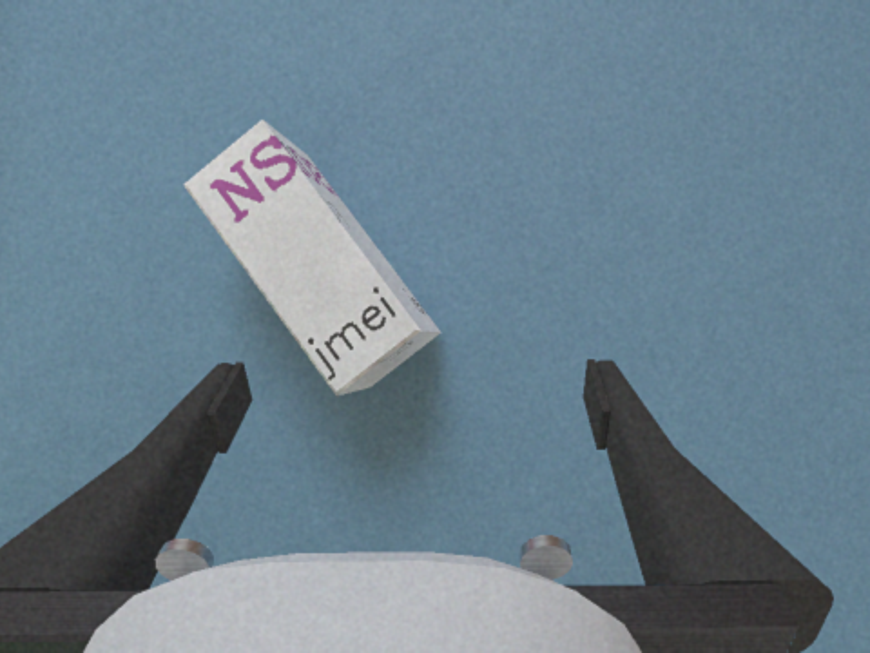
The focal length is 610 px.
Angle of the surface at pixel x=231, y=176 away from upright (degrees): 90
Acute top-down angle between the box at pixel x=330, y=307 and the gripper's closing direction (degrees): 53
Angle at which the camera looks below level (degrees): 80
